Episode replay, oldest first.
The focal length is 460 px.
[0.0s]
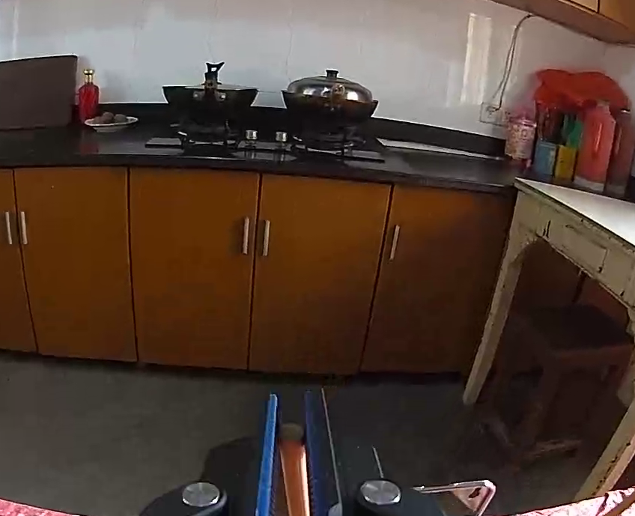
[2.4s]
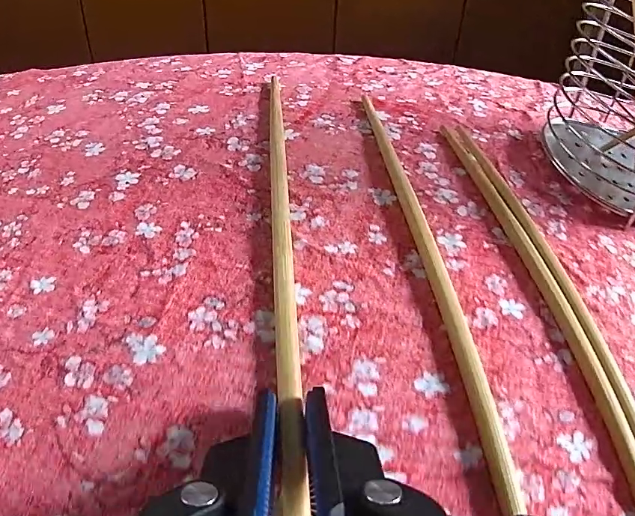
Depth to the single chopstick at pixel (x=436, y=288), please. Depth: 16 cm.
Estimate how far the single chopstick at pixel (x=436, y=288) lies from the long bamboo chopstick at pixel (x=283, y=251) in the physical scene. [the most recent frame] About 6 cm apart.
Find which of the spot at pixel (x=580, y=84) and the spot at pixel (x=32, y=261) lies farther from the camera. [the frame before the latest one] The spot at pixel (x=580, y=84) is the farther one.
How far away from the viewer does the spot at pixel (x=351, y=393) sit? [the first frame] 155 cm or so.
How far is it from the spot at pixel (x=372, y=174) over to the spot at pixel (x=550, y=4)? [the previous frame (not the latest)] Close to 108 cm.
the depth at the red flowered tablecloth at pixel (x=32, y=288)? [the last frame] Looks like 15 cm.
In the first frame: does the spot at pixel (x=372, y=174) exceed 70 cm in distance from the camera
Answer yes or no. yes
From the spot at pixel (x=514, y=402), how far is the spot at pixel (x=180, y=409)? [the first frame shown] ~104 cm
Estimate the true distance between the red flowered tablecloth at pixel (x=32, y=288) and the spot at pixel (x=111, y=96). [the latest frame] Looks like 15 cm.
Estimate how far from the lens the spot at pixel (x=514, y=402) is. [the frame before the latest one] 129 cm or so.
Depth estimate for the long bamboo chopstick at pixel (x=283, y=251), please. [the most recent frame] The camera is 17 cm from the long bamboo chopstick at pixel (x=283, y=251).
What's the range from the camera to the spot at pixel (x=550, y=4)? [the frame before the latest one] About 145 cm from the camera.
